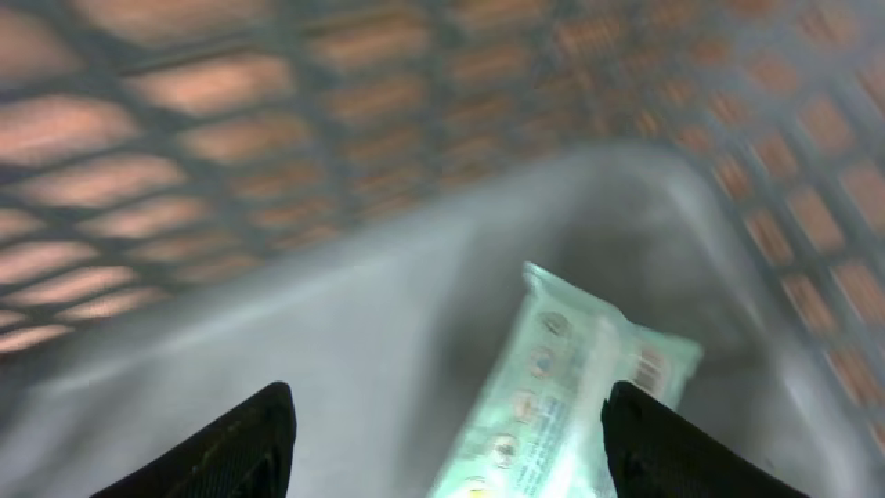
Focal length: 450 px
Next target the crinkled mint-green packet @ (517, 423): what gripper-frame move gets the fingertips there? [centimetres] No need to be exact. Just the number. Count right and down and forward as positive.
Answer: [+3, +8, +7]
